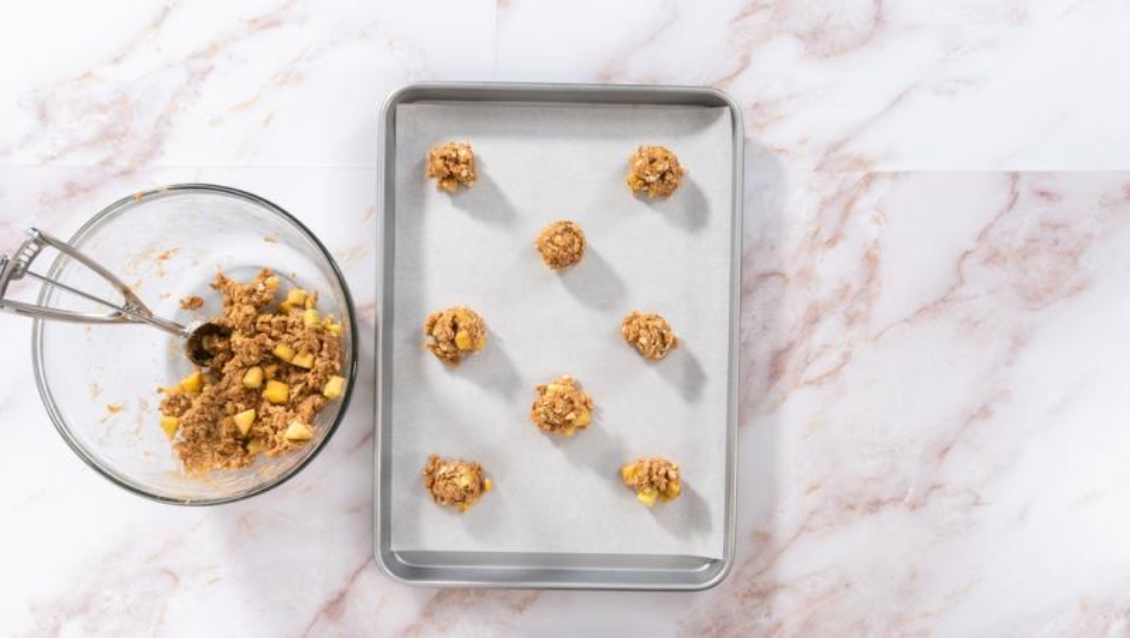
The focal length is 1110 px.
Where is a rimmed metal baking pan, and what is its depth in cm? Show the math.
Position in the image: (404, 333)
Edge pixels: (527, 83), (544, 587)
Span in pixels = √((544 − 527)² + (587 − 83)²) = 504 px
Actual span ≈ 33.5 cm
Depth = focal length × actual span / span in pixels = 1110 × 33.5 / 504 = 73.8 cm
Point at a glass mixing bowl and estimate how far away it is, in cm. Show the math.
Position in the image: (150, 356)
Edge pixels: (99, 472), (246, 192)
Span in pixels = √((246 − 99)² + (472 − 192)²) = 316 px
Actual span ≈ 20.0 cm
Depth = focal length × actual span / span in pixels = 1110 × 20.0 / 316 = 70.3 cm
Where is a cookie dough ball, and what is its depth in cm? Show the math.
Position in the image: (455, 482)
Edge pixels: (424, 473), (488, 491)
Span in pixels = √((488 − 424)² + (491 − 473)²) = 66 px
Actual span ≈ 4.3 cm
Depth = focal length × actual span / span in pixels = 1110 × 4.3 / 66 = 72.3 cm
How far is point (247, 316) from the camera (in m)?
0.697
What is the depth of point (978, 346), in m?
0.776
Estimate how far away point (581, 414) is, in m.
0.724
